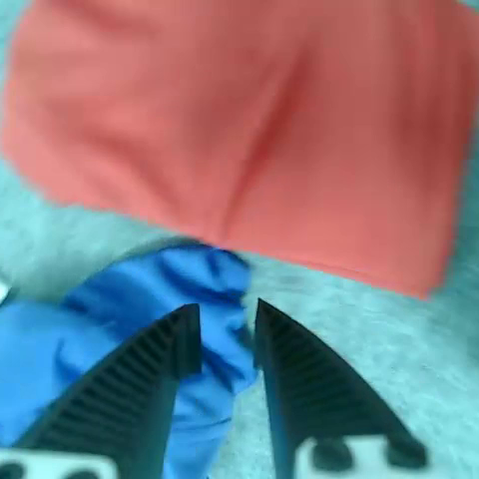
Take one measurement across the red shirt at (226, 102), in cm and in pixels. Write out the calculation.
Real size ≈ 20.2 cm
Edges: (11, 55), (466, 155)
Size in the image = sqrt((466 - 11)^2 + (155 - 55)^2) = 466 px
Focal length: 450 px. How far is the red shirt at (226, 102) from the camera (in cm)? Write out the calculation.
Depth = focal length * real size / size in the image = 450 * 20.2 / 466 = 19.5 cm
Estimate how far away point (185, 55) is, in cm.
19.7
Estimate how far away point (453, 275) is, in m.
0.18
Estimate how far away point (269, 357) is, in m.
0.11
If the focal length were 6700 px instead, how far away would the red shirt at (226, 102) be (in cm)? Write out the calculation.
Depth = focal length * real size / size in the image = 6700 * 20.2 / 466 = 290.4 cm
